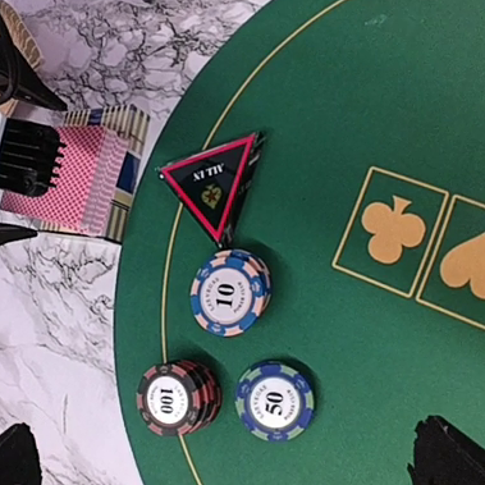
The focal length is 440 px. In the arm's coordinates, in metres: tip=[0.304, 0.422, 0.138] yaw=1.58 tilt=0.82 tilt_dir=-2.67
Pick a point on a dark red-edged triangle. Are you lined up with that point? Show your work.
Dark red-edged triangle: pixel (210, 182)
Spot straight below the gripper: (334, 395)
Gap right in the picture ≈ -0.060 m
Gap up in the picture ≈ 0.116 m
Picture right, in the arm's axes = (cos(yaw), sin(yaw)) = (cos(1.58), sin(1.58)) = (-0.009, 1.000)
Picture up, in the arm's axes = (-sin(yaw), cos(yaw)) = (-1.000, -0.009)
Move = gap right × picture right + gap up × picture up = -0.060 × (-0.009, 1.000) + 0.116 × (-1.000, -0.009) = (-0.115, -0.061) m
Goal = tip + move = (0.304, 0.422) + (-0.115, -0.061) = (0.189, 0.361) m
Distance to move = √((-0.115)² + (-0.061)²) = 0.130 m
Lined up (within 0.02 m)? 0.130 ≥ 0.02, so no
